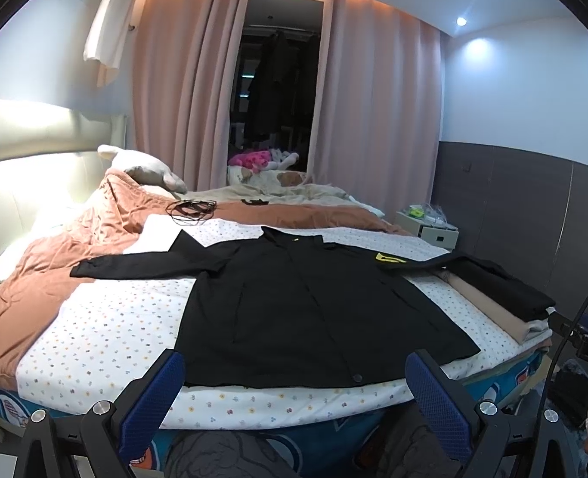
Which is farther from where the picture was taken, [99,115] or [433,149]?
[433,149]

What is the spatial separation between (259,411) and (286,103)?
8.019 ft

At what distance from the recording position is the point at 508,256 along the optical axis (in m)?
1.386

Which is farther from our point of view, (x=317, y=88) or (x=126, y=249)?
(x=317, y=88)

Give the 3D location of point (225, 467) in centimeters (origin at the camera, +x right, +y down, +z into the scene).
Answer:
(-7.9, 25.6, 20.8)

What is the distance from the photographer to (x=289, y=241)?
0.979 meters

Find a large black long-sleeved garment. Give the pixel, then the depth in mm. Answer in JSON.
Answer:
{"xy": [291, 310], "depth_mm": 534}

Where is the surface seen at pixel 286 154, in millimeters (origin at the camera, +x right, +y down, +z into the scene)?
(-61, -746, 2243)

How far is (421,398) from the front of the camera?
82mm

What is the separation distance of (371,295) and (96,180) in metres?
1.568

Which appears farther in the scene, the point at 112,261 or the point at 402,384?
the point at 112,261

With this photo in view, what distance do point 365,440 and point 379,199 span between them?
194.2 centimetres

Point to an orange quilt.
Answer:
(33, 284)

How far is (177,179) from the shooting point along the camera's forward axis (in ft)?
4.895

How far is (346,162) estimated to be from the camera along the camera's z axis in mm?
2027

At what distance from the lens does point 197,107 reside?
168.2 cm

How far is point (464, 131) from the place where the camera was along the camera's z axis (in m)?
1.847

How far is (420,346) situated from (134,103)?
2247 millimetres

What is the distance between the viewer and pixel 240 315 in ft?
1.621
